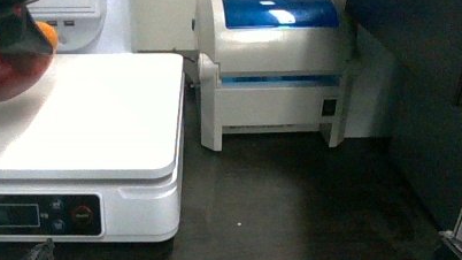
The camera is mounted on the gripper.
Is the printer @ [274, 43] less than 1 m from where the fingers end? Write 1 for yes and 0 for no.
1

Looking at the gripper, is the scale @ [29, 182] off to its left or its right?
left

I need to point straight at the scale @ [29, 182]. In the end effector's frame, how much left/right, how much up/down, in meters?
0.146 left, 0.137 down

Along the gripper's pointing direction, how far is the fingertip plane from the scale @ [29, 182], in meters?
0.230

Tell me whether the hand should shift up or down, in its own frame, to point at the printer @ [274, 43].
down

